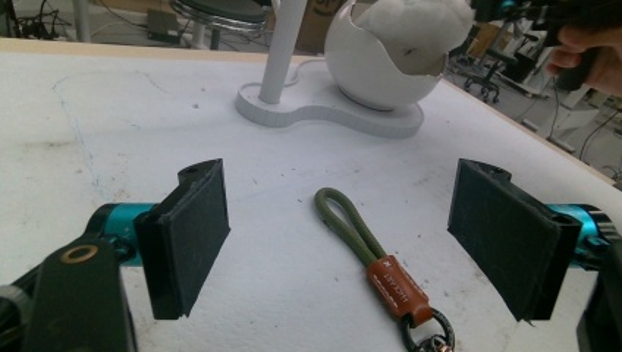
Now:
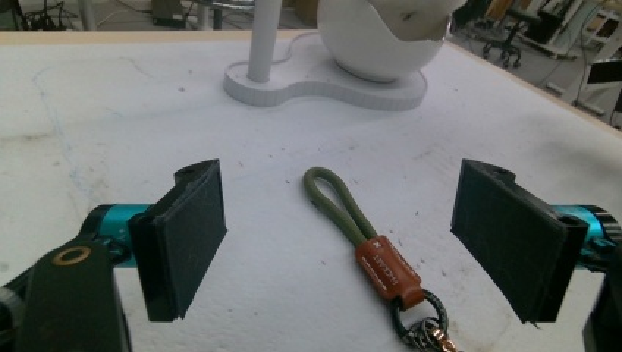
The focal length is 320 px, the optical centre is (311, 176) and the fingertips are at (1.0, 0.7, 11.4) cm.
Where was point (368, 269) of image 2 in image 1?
[379, 287]
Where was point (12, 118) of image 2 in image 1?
[34, 124]
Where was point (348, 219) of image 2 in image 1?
[358, 238]
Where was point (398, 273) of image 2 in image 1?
[407, 291]
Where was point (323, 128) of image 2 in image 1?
[329, 151]
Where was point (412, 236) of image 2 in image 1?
[416, 258]
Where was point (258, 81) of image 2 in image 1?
[269, 102]
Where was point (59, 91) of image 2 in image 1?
[78, 101]
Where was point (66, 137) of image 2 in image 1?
[87, 145]
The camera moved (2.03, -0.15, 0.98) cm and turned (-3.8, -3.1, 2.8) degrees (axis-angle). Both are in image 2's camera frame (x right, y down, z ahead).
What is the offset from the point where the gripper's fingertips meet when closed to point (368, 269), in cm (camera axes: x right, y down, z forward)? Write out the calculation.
Match in image 1: (379, 287)
Lens distortion: small
Without the rotation = (379, 287) rotated by (3.8, 3.1, -2.8) degrees = (401, 261)
Disparity in x = 401 - 368 = 33 px
Pixels from centre = 401 - 311 = 90 px
Depth = (focal length · move right - pixels from centre · move ahead) / disparity = (320 · 2.03 - 90 · 0.98) / 33 = (649.6 - 88.2) / 33 = 561.4 / 33 = 17.0 cm
Right of the camera = (x - centre x) · depth / focal length = (368 - 311) · 17.0 / 320 = 3.0 cm
Down from the camera = (y - centre y) · depth / focal length = (269 - 176) · 17.0 / 320 = 4.9 cm
From the fingertips = (right, down, depth) - fingertips = (3.0, 4.9, 17.0) - (1.0, 0.7, 11.4) = (2.0, 4.2, 5.6) cm
Between the fingers? no
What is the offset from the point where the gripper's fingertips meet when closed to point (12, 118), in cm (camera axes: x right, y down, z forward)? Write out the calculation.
Match in image 1: (34, 124)
Lens distortion: small
Without the rotation = (34, 124) rotated by (3.8, 3.1, -2.8) degrees = (57, 118)
Disparity in x = 57 - 12 = 45 px
Pixels from centre = 57 - 311 = -254 px
Depth = (focal length · move right - pixels from centre · move ahead) / disparity = (320 · 2.03 - (-254) · 0.98) / 45 = (649.6 - (-248.92)) / 45 = 898.52 / 45 = 20.0 cm
Right of the camera ≈ -18.9 cm
Down from the camera ≈ -3.7 cm
From the fingertips = (right, down, depth) - fingertips = (-18.9, -3.7, 20.0) - (1.0, 0.7, 11.4) = (-19.9, -4.4, 8.6) cm
Between the fingers? no
